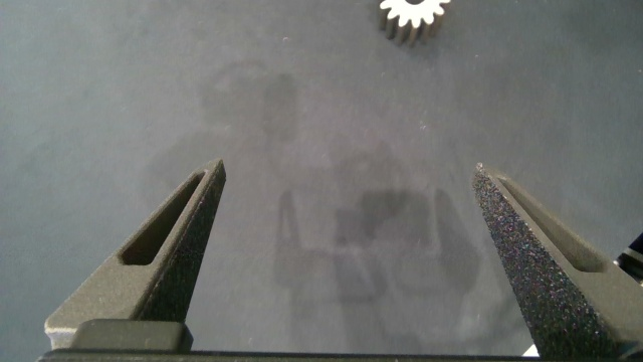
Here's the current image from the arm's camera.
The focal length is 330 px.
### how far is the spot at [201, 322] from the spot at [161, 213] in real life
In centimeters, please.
16.5cm.

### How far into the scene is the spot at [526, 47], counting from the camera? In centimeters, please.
21.1cm.

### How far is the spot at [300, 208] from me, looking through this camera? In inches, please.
8.7in.

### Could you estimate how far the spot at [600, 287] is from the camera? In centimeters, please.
7.2cm.

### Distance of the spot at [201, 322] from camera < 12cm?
No.

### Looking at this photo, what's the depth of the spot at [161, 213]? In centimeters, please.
9.1cm.

